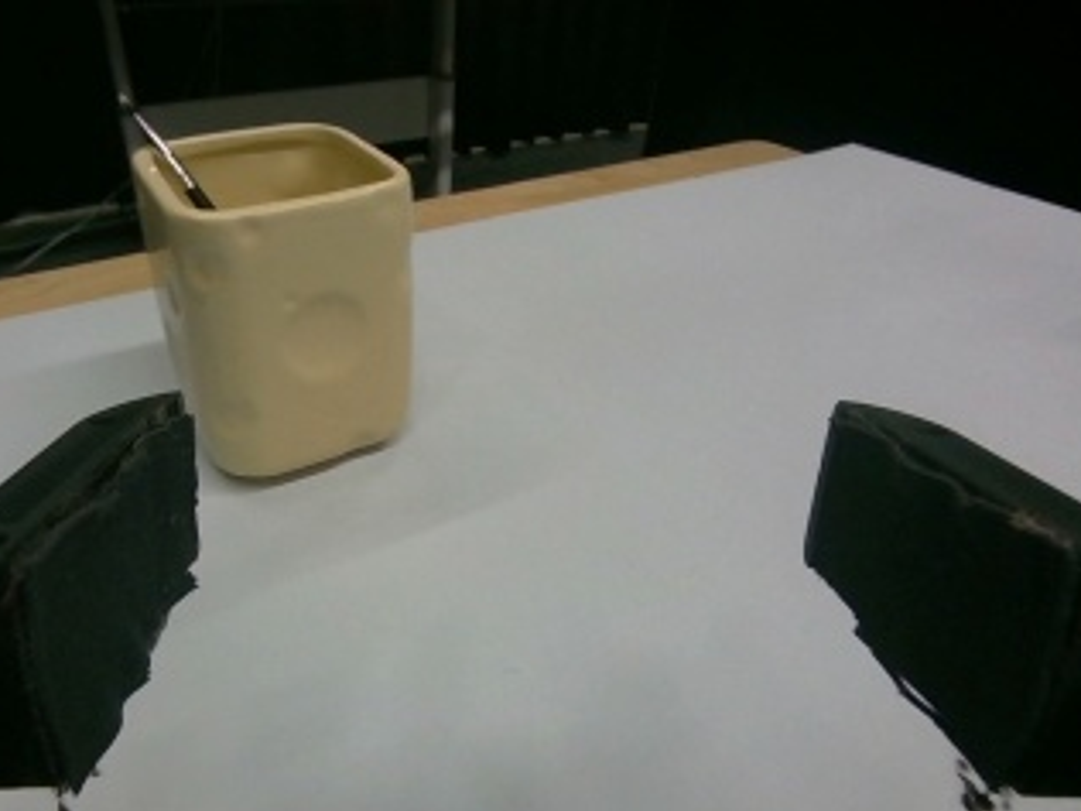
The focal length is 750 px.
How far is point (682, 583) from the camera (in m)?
0.253
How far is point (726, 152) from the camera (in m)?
0.707
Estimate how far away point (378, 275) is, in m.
0.254
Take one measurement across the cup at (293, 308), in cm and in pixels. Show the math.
Physical size ≈ 13.1 cm
Opposite edges: (263, 129), (319, 460)
Size in pixels = √((319 − 263)² + (460 − 129)²) = 336 px
